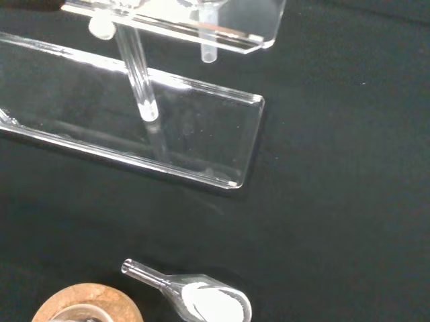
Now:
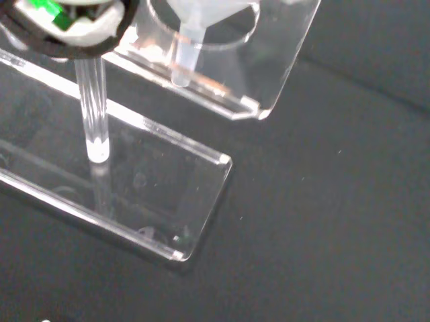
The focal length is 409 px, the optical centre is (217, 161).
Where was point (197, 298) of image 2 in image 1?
[254, 215]
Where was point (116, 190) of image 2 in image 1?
[170, 141]
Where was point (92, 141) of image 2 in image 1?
[142, 103]
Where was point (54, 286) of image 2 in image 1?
[138, 223]
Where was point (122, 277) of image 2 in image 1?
[190, 208]
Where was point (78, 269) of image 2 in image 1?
[154, 207]
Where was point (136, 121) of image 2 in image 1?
[174, 81]
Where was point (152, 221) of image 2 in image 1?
[205, 160]
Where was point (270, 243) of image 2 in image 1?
[310, 161]
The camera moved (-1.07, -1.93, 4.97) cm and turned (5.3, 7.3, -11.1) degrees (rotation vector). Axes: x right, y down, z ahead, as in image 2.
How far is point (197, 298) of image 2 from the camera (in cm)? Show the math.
Same point in image 1: (254, 215)
Lens distortion: small
With the camera's turn undone = (254, 215) rotated by (-5.3, -7.3, 11.1) degrees = (187, 255)
Shift in y = 255 − 298 = -43 px
Pixels from centre = 255 − 161 = 94 px
Depth = (focal length × move down − pixels from centre × move ahead) ÷ shift = (409 × (-1.93) − 94 × 4.97) ÷ (-43) = (-789.37 − 467.18) ÷ (-43) = -1256.55 ÷ (-43) = 29.2 cm
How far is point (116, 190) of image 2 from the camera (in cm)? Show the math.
Same point in image 1: (170, 141)
Lens distortion: small
With the camera's turn undone = (170, 141) rotated by (-5.3, -7.3, 11.1) degrees = (118, 165)
Shift in y = 165 − 190 = -25 px
Pixels from centre = 165 − 161 = 4 px
Depth = (focal length × move down − pixels from centre × move ahead) ÷ shift = (409 × (-1.93) − 4 × 4.97) ÷ (-25) = (-789.37 − 19.88) ÷ (-25) = -809.25 ÷ (-25) = 32.4 cm
